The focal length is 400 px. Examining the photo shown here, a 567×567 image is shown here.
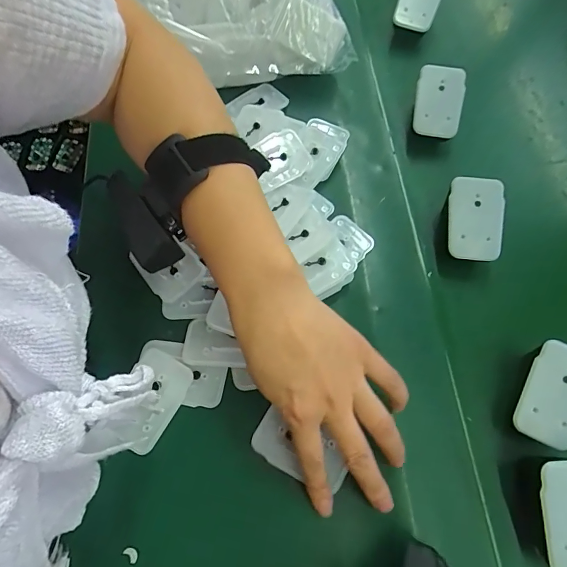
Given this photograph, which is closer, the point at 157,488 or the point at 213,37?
the point at 157,488

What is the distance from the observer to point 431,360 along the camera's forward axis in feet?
1.052

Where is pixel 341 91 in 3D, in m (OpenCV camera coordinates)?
(0.057, -0.189, 0.397)

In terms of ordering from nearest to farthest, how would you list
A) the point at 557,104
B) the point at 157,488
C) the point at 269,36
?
1. the point at 157,488
2. the point at 269,36
3. the point at 557,104

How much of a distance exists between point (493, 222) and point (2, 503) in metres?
0.347

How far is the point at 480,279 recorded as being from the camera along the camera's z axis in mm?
345

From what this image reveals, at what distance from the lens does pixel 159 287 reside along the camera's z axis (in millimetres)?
330

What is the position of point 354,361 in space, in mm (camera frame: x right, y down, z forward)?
(45, 49, 253)

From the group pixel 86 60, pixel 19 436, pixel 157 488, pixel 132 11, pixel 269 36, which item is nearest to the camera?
pixel 19 436

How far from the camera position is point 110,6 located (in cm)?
22.7

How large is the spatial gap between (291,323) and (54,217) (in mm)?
137

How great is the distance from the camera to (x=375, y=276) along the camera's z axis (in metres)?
0.337

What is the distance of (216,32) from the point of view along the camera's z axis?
15.07 inches

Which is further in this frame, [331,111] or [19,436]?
[331,111]

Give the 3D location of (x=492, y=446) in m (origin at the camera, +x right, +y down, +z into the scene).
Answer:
(0.159, 0.124, 0.305)

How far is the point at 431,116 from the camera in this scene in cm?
36.8

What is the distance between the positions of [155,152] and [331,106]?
8.76 inches

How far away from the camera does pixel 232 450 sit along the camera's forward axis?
0.956 feet

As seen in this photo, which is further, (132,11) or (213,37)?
(213,37)

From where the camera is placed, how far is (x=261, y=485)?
0.285 m

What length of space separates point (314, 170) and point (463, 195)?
126 mm

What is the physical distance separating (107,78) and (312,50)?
218 mm

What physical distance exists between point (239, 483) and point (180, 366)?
9.4 cm
